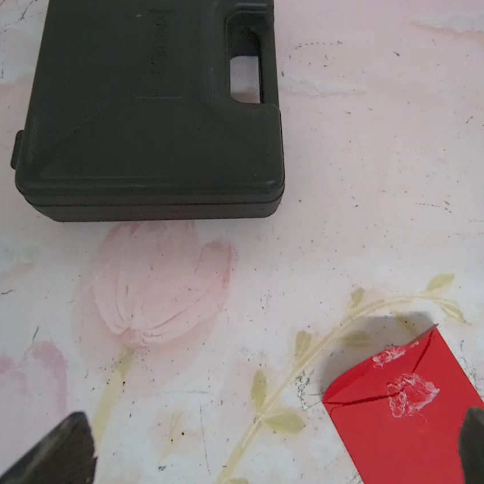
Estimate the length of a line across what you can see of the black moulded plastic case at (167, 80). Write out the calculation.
True size ≈ 18.4 cm
Opposite edges: (33, 80), (277, 80)
Size in the image = 277 - 33 = 244 px
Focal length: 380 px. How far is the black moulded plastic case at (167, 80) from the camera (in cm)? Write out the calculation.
Depth = focal length * true size / size in the image = 380 * 18.4 / 244 = 28.7 cm
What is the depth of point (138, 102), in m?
0.281
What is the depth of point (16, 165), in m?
0.260
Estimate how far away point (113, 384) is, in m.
0.276
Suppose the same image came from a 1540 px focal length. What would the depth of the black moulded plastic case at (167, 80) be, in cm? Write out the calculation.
Depth = focal length * true size / size in the image = 1540 * 18.4 / 244 = 116.1 cm
